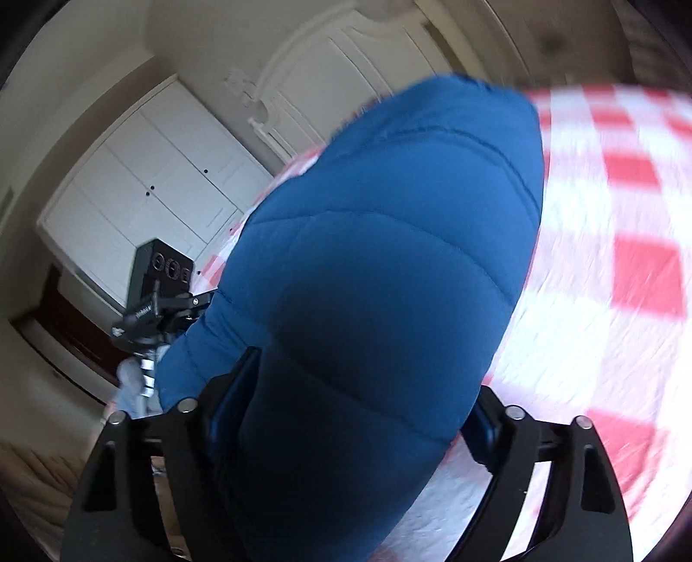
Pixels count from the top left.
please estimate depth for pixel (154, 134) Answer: ~150.2cm
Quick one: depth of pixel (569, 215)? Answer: ~12.8cm
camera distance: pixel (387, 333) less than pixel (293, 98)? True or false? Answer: true
